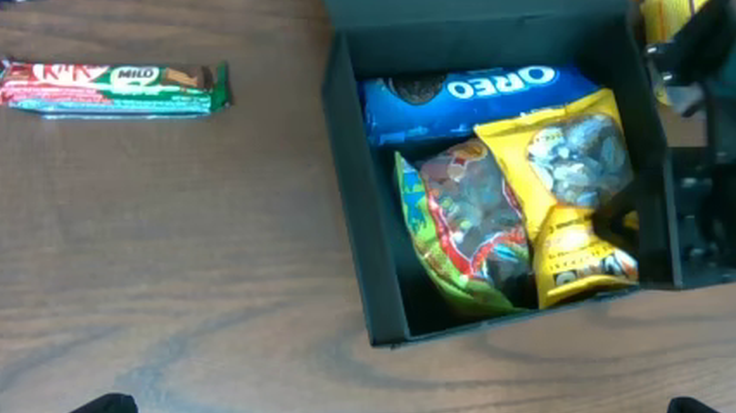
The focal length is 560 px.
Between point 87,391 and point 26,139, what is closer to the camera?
point 87,391

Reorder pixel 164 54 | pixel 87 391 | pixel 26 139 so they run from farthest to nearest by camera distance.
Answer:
pixel 164 54
pixel 26 139
pixel 87 391

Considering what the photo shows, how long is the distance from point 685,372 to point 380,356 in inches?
8.95

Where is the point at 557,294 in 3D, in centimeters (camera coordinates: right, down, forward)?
(11.2, 5.2, 32.6)

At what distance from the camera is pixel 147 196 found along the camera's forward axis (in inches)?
14.15

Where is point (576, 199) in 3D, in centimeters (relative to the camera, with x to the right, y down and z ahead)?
(13.2, -0.4, 34.9)

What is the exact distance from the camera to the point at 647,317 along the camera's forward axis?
399 millimetres

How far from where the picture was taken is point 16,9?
376 mm

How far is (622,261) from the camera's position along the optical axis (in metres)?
0.34

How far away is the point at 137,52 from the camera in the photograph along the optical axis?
0.38 metres

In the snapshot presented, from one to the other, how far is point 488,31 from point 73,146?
0.887 feet

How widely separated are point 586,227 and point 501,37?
134 millimetres

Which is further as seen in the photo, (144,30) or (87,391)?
(144,30)

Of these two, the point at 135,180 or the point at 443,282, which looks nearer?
the point at 443,282

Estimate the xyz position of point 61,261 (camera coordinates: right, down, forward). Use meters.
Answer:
(-0.183, 0.033, 0.341)

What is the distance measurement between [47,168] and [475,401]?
308mm

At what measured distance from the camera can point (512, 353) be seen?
374mm

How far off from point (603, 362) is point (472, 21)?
24.8cm

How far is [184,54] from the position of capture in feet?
1.27

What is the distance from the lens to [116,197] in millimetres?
356

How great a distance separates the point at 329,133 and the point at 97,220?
156mm

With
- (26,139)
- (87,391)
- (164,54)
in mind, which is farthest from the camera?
(164,54)

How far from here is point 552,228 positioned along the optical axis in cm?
33.9
